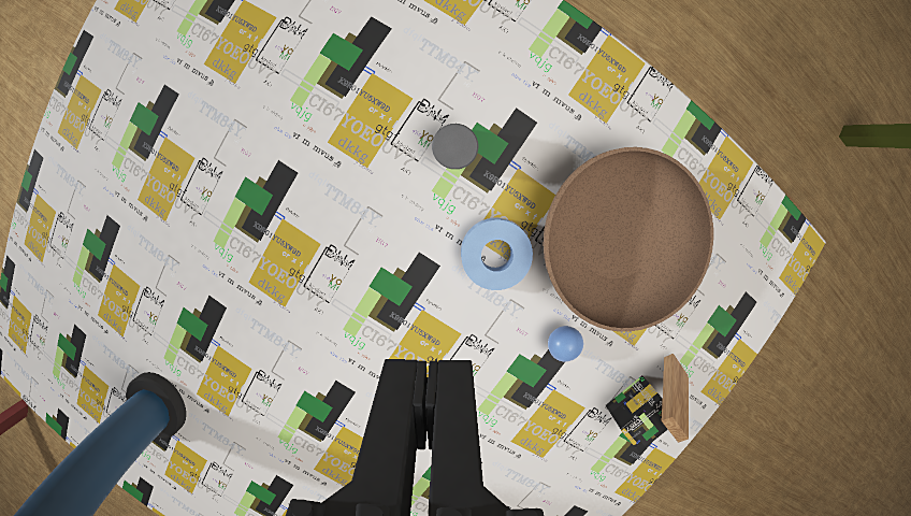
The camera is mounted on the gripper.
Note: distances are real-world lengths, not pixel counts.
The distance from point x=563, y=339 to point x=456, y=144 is 22.0cm.
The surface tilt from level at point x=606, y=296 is 34°.
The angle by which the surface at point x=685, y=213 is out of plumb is 44°.
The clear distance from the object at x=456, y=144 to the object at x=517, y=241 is 5.7cm.
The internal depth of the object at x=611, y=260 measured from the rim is 4.7cm.
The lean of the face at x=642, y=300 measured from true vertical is 47°.
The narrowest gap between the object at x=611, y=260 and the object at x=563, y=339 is 2.5cm.
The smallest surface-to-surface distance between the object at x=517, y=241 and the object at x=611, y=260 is 1.7cm.
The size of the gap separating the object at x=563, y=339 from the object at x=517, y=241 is 6.7cm.
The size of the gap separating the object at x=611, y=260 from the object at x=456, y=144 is 8.1cm.
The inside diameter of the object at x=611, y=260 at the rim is 17.2cm.
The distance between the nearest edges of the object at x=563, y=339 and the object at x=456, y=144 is 19.2cm.
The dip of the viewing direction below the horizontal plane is 79°.
